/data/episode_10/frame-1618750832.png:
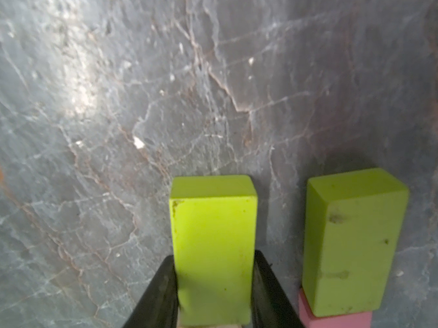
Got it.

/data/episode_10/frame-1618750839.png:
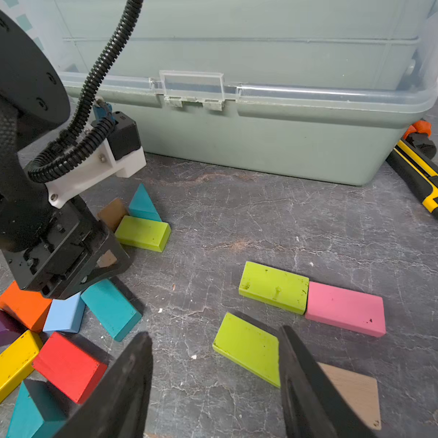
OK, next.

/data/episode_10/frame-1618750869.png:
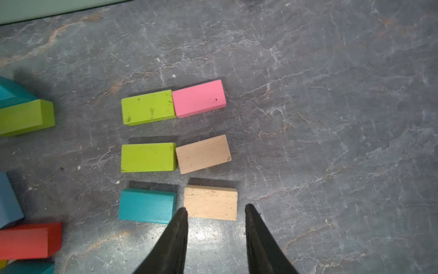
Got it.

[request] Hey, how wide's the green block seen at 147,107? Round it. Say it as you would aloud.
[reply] Three centimetres
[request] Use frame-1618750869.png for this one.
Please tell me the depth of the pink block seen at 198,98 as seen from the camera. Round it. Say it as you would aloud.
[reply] Eighteen centimetres
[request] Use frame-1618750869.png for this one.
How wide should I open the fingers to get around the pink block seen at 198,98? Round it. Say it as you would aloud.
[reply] Three centimetres
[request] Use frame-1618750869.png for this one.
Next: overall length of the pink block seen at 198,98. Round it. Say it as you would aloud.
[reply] Six centimetres
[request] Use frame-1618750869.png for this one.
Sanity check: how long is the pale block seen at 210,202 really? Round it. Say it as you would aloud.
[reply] Six centimetres
